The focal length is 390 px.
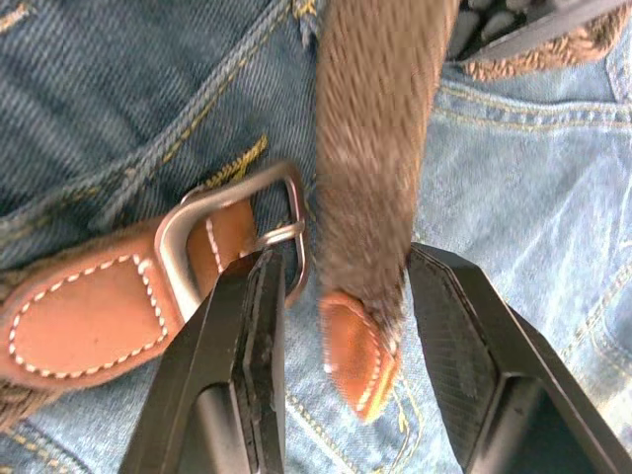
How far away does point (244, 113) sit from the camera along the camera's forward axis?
0.097 m

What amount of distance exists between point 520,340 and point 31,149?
0.095 meters

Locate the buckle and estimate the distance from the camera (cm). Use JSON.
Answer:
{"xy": [238, 231], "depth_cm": 9.6}

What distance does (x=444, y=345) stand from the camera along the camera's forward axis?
0.076 metres

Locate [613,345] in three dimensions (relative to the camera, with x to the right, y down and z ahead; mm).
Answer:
(202, 75, 259)

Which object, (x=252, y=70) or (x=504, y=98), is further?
(x=504, y=98)

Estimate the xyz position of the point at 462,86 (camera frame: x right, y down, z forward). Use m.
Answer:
(0.051, -0.050, 0.133)

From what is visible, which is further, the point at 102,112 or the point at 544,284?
the point at 544,284

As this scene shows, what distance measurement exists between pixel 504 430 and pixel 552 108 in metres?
0.150

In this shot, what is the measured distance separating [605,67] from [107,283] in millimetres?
216

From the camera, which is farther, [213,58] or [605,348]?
[605,348]

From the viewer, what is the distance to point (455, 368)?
0.233ft

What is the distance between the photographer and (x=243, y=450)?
0.201 feet

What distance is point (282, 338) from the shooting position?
3.08 inches

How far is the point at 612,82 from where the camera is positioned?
180 millimetres

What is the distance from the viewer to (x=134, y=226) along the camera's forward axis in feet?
0.276

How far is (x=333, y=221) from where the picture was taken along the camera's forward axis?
0.348 ft
